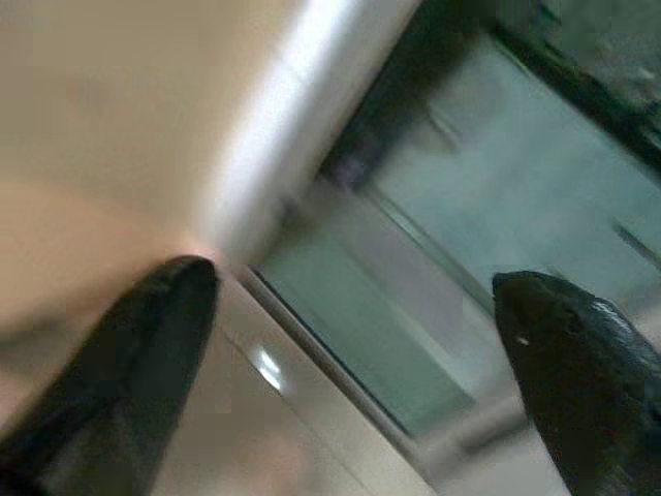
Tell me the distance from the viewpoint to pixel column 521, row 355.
3.4 inches
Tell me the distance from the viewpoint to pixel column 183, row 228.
32.0 inches
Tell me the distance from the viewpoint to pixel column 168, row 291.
3.0 inches
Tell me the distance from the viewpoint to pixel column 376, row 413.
44.0 inches
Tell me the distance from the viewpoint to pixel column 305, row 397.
36.5 inches
